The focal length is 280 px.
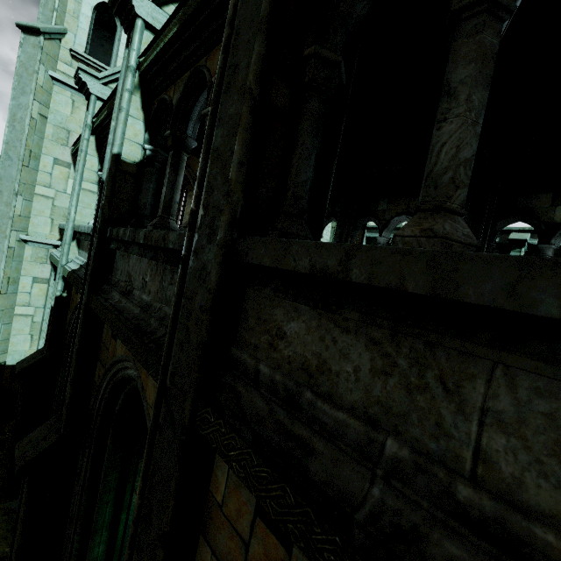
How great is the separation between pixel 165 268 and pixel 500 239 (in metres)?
17.4

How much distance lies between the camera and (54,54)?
8.02 metres

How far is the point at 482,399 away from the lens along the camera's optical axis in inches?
34.3

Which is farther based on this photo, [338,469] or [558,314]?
[338,469]

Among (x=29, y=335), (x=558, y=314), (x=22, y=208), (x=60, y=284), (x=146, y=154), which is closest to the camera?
(x=558, y=314)

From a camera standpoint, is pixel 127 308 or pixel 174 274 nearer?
pixel 174 274

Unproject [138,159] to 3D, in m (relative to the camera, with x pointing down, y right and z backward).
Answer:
(-1.77, -2.08, -4.09)

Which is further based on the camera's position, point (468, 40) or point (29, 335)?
point (29, 335)

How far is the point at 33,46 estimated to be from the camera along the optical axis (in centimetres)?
756

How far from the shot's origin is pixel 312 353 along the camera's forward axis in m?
1.36

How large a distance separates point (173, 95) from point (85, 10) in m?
8.75

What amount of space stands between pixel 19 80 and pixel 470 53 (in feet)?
36.4

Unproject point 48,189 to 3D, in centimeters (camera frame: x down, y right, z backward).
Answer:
(-274, -699, -846)

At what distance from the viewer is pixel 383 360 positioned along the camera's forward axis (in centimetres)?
111

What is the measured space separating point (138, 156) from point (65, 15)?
823 centimetres

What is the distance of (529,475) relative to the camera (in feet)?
2.55

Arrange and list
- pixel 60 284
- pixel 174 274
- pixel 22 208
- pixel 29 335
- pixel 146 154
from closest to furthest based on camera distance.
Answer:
pixel 174 274, pixel 146 154, pixel 60 284, pixel 22 208, pixel 29 335

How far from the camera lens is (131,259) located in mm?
3533

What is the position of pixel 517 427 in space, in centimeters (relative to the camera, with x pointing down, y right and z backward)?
(42, 68, -81)

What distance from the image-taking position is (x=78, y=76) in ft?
19.4

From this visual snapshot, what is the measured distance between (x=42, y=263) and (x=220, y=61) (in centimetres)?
974

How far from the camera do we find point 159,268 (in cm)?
286

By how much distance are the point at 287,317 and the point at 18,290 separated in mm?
10416
